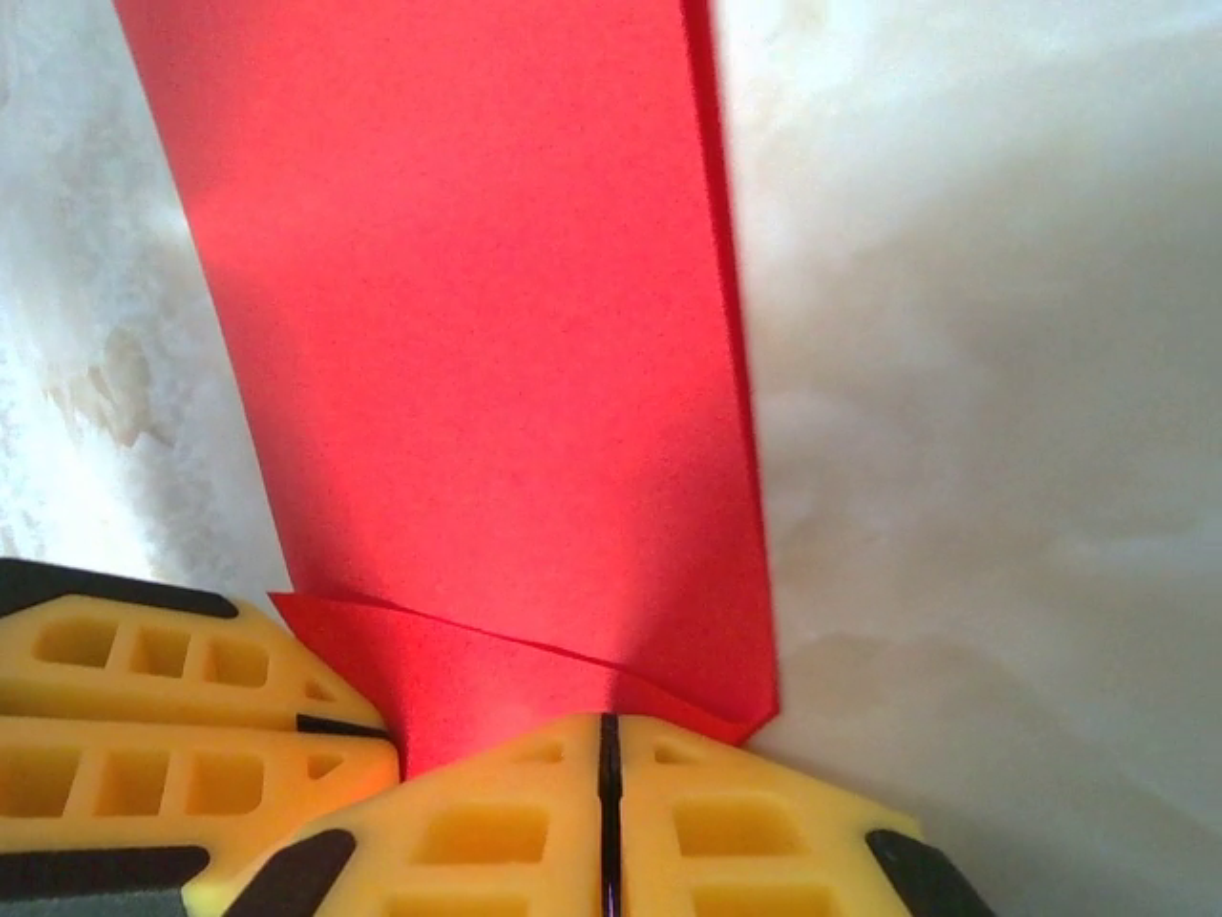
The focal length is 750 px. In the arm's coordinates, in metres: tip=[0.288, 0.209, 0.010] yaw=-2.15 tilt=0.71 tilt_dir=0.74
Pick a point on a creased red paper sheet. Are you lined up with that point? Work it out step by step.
Creased red paper sheet: pixel (455, 211)
Going straight down, the gripper lands at: (623, 744)
Gap right in the picture ≈ -0.026 m
Gap up in the picture ≈ 0.065 m
Picture right, in the arm's axes = (cos(yaw), sin(yaw)) = (cos(-2.15), sin(-2.15)) = (-0.547, -0.837)
Picture up, in the arm's axes = (-sin(yaw), cos(yaw)) = (0.837, -0.547)
Move = gap right × picture right + gap up × picture up = -0.026 × (-0.547, -0.837) + 0.065 × (0.837, -0.547) = (0.069, -0.014) m
Target = tip + move = (0.288, 0.209) + (0.069, -0.014) = (0.357, 0.195) m
Length of the move = √(0.069² + (-0.014)²) = 0.070 m
Lined up (within 0.02 m)? 0.070 ≥ 0.02, so no
